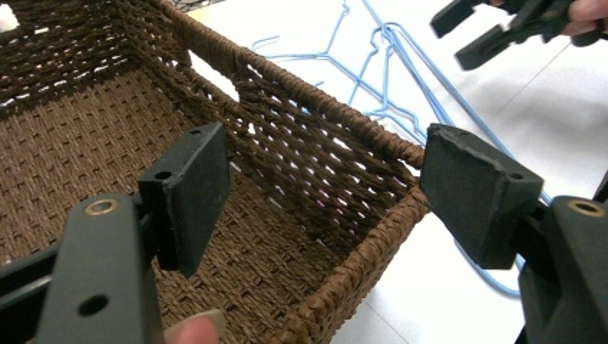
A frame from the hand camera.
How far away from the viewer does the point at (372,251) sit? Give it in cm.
Around 10.2 centimeters.
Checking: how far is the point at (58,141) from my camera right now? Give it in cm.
Close to 28.9 centimeters.
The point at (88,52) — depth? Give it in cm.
Around 33.9 centimeters.
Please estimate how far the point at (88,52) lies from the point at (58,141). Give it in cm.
That's roughly 11.4 centimeters.
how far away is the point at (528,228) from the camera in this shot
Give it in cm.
The depth is 7.4 centimeters.
